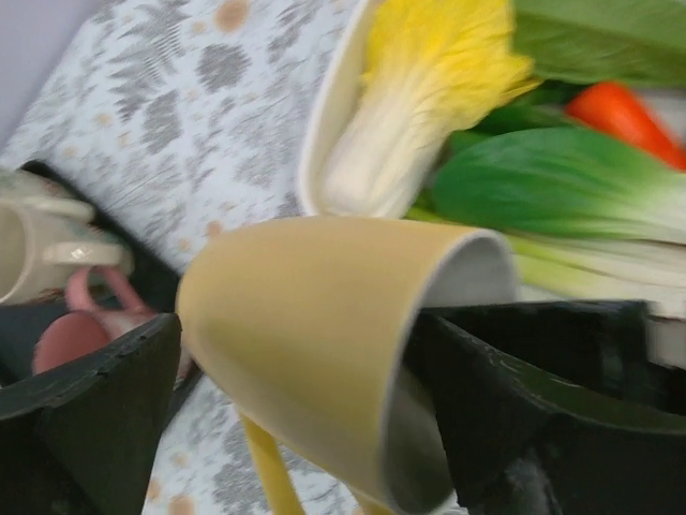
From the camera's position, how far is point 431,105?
344 millimetres

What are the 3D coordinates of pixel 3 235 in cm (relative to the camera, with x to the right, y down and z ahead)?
(-31.5, -2.0, 40.0)

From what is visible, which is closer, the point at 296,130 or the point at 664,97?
the point at 664,97

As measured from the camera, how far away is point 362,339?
11.1cm

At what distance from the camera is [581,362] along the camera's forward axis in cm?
12.6

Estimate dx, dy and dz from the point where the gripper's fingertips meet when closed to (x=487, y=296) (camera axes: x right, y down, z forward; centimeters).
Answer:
(6.1, -0.7, 0.8)

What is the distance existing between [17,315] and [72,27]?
361 millimetres

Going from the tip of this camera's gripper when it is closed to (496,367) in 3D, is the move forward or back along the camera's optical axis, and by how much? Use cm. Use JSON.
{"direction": "back", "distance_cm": 5.1}

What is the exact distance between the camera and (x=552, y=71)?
37.1cm

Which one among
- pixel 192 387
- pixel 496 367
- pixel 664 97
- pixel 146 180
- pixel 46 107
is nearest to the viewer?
pixel 496 367

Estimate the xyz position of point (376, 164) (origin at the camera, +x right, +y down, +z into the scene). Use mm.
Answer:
(24, -68, 340)

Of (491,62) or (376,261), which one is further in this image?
(491,62)

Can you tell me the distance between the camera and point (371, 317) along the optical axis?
0.367 ft

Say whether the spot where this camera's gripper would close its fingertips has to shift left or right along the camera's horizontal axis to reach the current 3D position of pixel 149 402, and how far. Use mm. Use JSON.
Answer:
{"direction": "left", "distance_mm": 36}

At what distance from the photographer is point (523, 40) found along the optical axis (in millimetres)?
359

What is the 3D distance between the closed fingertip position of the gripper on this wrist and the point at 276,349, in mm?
23

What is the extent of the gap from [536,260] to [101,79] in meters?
0.514

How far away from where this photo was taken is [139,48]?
52.0cm

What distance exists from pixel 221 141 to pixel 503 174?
29.3 centimetres

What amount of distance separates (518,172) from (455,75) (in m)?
0.086

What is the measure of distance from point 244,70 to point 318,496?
43.0 centimetres

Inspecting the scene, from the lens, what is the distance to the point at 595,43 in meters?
0.351

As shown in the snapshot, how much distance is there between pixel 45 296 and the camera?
0.392 m

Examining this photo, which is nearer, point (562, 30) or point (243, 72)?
point (562, 30)

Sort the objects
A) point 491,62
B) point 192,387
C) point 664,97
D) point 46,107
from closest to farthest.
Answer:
point 491,62 < point 664,97 < point 192,387 < point 46,107

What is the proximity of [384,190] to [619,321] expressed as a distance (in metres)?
0.238

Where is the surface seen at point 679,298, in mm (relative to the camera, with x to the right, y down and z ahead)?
(229, 28, 331)
